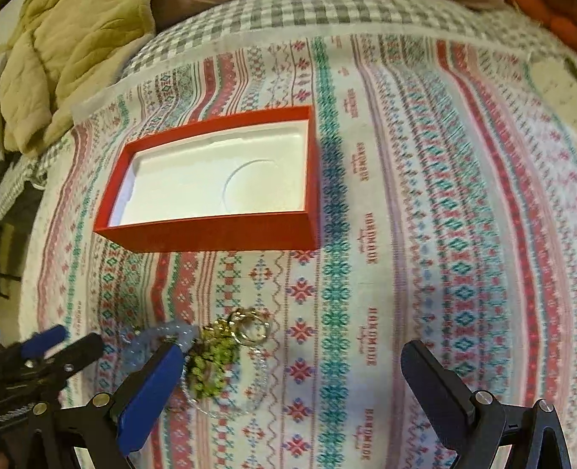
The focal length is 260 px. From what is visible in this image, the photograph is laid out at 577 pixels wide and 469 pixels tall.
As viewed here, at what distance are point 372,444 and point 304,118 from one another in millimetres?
236

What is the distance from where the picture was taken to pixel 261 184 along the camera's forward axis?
0.18 metres

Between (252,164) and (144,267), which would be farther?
(144,267)

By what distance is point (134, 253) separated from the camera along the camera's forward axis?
0.22 m

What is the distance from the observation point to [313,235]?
0.539 feet

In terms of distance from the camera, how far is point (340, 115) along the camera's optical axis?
0.23 m

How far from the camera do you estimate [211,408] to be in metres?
0.15

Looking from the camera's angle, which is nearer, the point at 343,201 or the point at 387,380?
the point at 387,380

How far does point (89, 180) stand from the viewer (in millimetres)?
287

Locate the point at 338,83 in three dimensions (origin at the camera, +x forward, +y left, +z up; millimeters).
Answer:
(238, -50, 160)

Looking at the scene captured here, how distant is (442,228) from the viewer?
0.17m

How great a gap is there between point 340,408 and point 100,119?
1.720 feet

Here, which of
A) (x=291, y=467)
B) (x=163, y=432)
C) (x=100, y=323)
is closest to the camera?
(x=291, y=467)

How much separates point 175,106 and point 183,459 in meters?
0.40

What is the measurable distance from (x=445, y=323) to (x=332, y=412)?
0.10 m

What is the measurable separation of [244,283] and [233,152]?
0.10 m

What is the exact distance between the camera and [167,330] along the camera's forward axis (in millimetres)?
185

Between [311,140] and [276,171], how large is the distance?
33 millimetres

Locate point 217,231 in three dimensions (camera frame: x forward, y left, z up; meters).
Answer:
(0.166, 0.046, 0.003)

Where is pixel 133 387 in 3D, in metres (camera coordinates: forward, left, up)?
(0.063, 0.052, -0.048)

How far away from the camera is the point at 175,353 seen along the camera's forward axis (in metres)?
0.09

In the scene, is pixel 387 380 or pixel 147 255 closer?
pixel 387 380

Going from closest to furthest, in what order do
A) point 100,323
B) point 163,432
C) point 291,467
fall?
point 291,467
point 163,432
point 100,323
